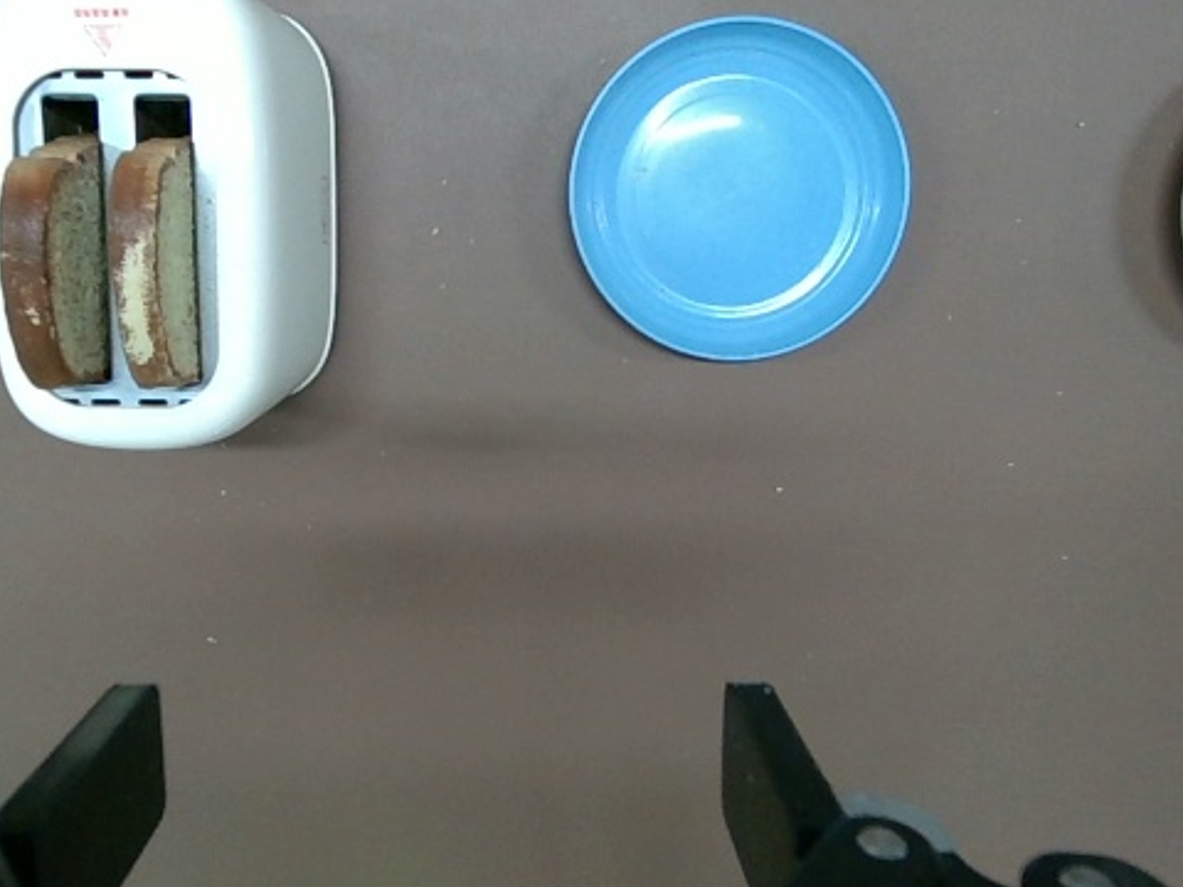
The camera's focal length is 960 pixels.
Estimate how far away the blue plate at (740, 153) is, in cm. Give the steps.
Actual size ≈ 19.6 cm
Edges: (739, 18), (739, 358)
Apparent size = 358 - 18 = 340 px
Depth = focal length * actual size / apparent size = 960 * 19.6 / 340 = 55.3 cm
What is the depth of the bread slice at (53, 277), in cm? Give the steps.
Actual size ≈ 10.0 cm
Edges: (47, 145), (58, 386)
Apparent size = sqrt((58 - 47)^2 + (386 - 145)^2) = 241 px
Depth = focal length * actual size / apparent size = 960 * 10.0 / 241 = 39.8 cm
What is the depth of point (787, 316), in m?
0.57
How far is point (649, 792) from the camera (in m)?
0.63
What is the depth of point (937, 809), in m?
0.63
